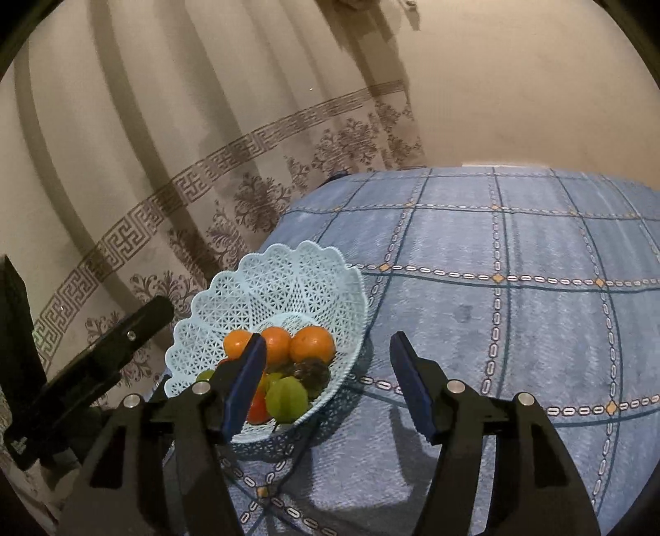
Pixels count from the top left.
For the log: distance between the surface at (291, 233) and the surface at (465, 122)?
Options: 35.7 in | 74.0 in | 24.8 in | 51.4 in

35.7 in

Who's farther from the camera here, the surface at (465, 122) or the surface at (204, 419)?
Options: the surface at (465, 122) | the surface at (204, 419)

the surface at (465, 122)

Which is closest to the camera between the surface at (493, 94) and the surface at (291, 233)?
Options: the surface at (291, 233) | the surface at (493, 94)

the surface at (291, 233)

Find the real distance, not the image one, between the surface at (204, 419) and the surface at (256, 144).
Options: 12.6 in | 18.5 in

18.5 in

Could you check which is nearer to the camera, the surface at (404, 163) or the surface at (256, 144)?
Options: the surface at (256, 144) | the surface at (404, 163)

the surface at (256, 144)

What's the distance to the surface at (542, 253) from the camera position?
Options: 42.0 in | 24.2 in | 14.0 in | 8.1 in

8.1 in

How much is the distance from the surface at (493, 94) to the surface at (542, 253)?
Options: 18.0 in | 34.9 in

34.9 in

